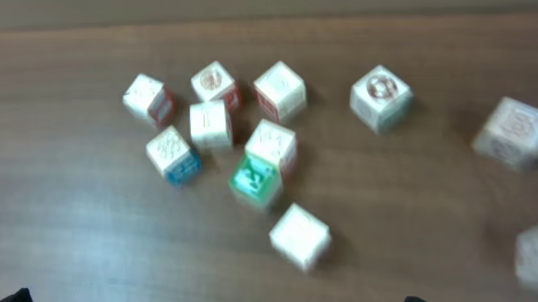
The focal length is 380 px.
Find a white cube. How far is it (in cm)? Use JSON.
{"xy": [380, 91], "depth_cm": 28.4}
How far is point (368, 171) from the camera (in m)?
0.29
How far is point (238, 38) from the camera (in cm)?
37.5
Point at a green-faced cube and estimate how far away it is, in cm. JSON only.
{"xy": [257, 178], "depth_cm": 28.3}
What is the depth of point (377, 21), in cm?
34.2
